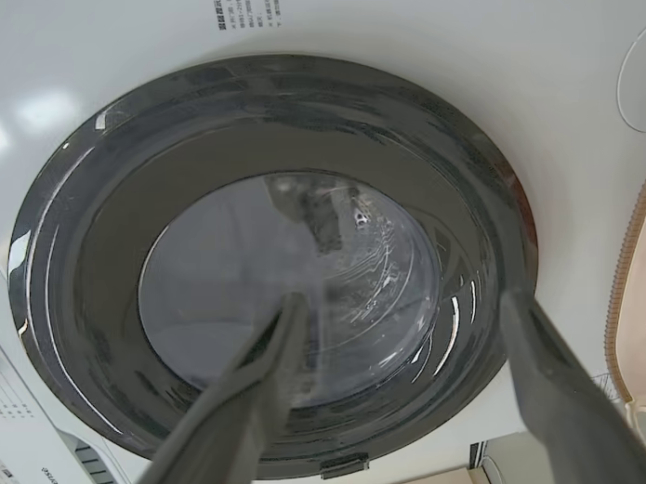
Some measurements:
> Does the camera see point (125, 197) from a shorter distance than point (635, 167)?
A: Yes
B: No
A: Yes
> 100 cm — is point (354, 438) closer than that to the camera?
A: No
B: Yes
B: Yes
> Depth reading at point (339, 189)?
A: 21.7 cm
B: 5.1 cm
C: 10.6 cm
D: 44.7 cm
D: 44.7 cm
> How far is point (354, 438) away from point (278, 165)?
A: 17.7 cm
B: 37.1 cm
B: 37.1 cm
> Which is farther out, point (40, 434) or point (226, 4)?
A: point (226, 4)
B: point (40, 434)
B: point (40, 434)
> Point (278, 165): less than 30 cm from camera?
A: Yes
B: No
B: No
